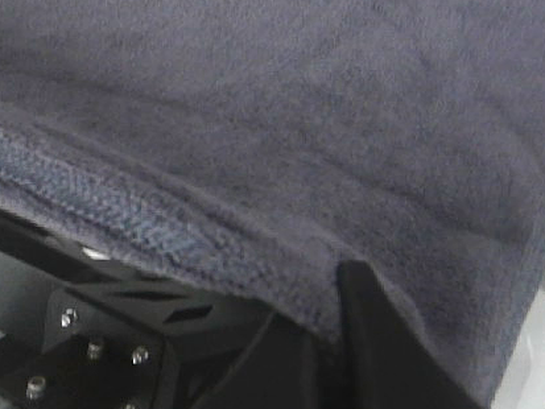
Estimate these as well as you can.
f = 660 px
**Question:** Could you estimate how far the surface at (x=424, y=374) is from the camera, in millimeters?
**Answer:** 83 mm

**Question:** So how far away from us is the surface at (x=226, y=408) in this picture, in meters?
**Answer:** 0.076 m

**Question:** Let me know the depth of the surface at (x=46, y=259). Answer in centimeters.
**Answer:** 48.5 cm

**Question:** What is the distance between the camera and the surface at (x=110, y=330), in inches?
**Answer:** 15.1 in

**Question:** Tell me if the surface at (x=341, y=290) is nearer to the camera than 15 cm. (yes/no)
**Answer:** yes

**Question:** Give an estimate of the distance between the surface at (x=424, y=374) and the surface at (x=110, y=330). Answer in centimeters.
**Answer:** 32.2 cm

